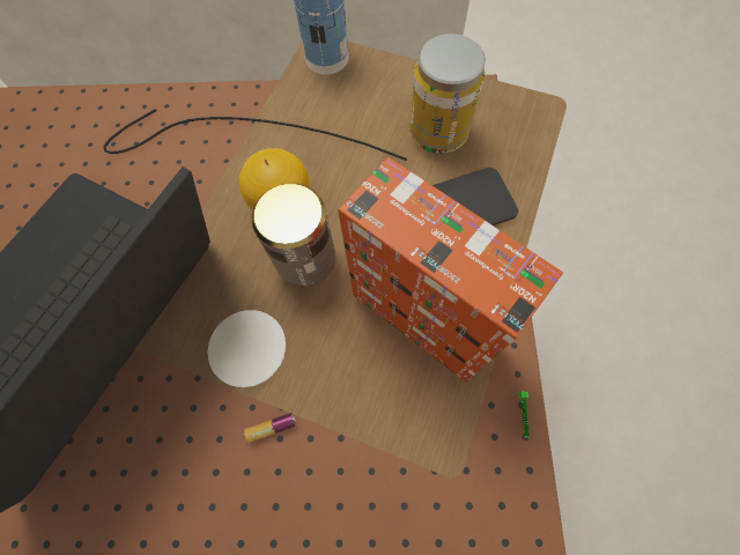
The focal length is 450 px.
Which sits further from the lens, the jar at x=445, y=91 or the laptop at x=94, y=320?
Answer:
The jar, I'd say.
From where the camera is, is the coaster at x=246, y=348 the more distant one compared to the surface at x=37, y=138? True or false?
Answer:
False.
Please report the distance between the lens and the surface at x=468, y=458.
Answer:
Roughly 45.8 cm.
Need depth of the box at x=439, y=269 from the camera.
Answer:
About 32.0 cm.
The surface at x=448, y=198 vs the surface at x=29, y=272, which is nearer the lens?
Answer:
I'd say the surface at x=448, y=198.
